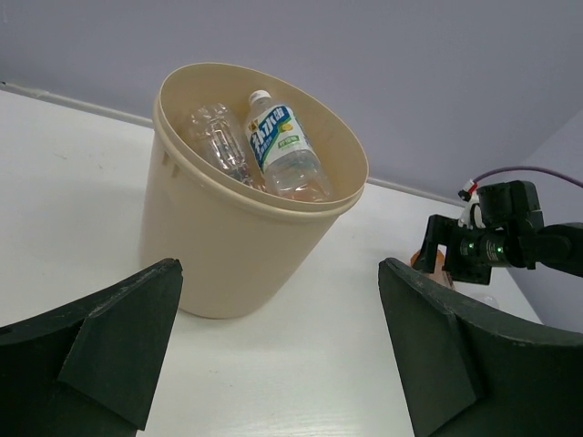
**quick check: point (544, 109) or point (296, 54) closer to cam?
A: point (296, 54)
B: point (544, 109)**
A: point (296, 54)

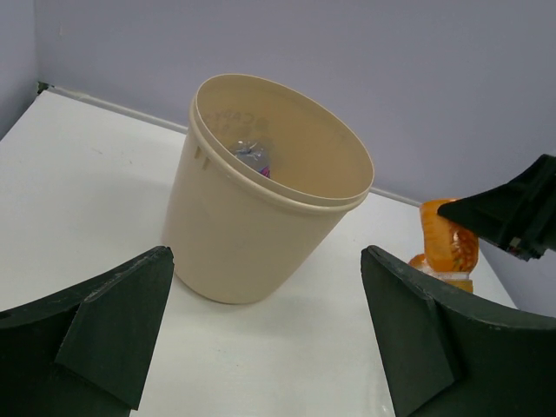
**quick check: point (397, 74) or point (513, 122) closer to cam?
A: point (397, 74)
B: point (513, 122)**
A: point (397, 74)

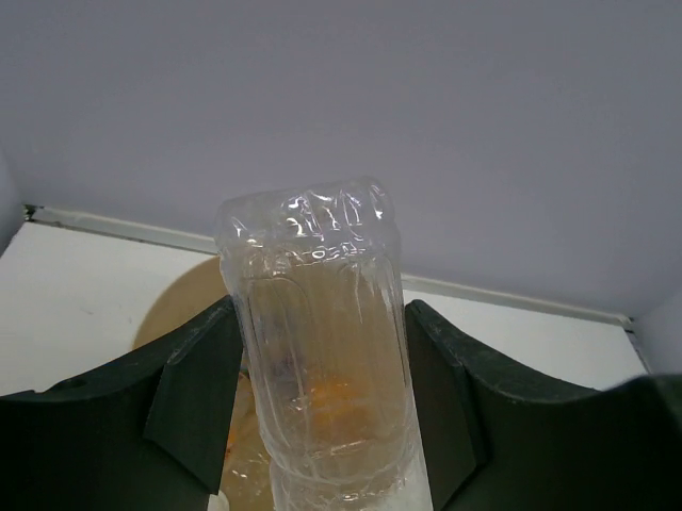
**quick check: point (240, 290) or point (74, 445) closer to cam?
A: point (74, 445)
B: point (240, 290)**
A: point (74, 445)

